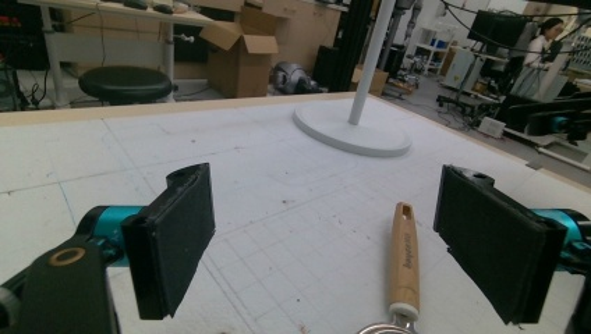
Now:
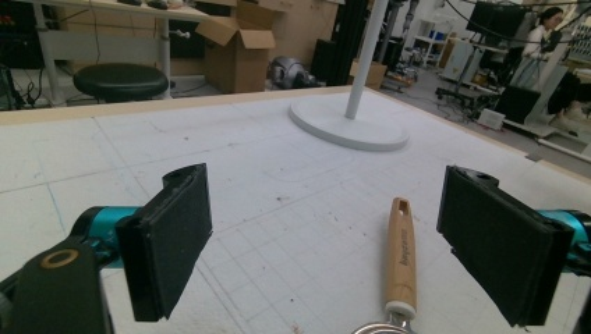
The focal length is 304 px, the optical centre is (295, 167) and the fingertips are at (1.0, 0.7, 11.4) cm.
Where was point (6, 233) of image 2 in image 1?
[21, 229]
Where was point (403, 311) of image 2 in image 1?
[407, 312]
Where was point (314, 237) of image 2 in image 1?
[319, 239]
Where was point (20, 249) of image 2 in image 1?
[35, 246]
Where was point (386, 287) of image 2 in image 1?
[390, 289]
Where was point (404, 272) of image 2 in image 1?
[408, 274]
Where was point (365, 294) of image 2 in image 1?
[370, 295]
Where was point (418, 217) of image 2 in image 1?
[421, 222]
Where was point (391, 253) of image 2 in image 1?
[395, 256]
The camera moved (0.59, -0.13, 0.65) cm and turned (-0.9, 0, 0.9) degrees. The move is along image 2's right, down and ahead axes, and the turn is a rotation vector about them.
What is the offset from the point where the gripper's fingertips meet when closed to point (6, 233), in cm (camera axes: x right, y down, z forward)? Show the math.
In image 1: (21, 229)
Lens distortion: small
Corrected for the turn = (21, 229) rotated by (0.9, 0, -0.9) degrees = (23, 228)
Shift in x = 23 - 6 = 17 px
Pixels from centre = 23 - 295 = -272 px
Depth = (focal length · move right - pixels from centre · move ahead) / shift = (304 · 0.59 - (-272) · 0.65) / 17 = (179.36 - (-176.8)) / 17 = 356.16 / 17 = 21.0 cm
Right of the camera ≈ -20.2 cm
Down from the camera ≈ 4.6 cm
From the fingertips = (right, down, depth) - fingertips = (-20.2, 4.6, 21.0) - (1.0, 0.7, 11.4) = (-21.2, 3.9, 9.6) cm
Between the fingers? no
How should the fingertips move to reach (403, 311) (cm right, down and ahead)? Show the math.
In image 1: (407, 312)
Lens distortion: small
Corrected for the turn = (407, 312) rotated by (0.9, 0, -0.9) degrees = (408, 304)
Shift in y = 304 - 311 = -7 px, too small to triangulate
Depth by eye ≈ 20.3 cm
Right of the camera = (x - centre x) · depth / focal length = (403 - 295) · 20.3 / 304 = 7.2 cm
Down from the camera = (y - centre y) · depth / focal length = (311 - 167) · 20.3 / 304 = 9.6 cm
From the fingertips = (right, down, depth) - fingertips = (7.2, 9.6, 20.3) - (1.0, 0.7, 11.4) = (6.2, 8.9, 8.9) cm
Between the fingers? no
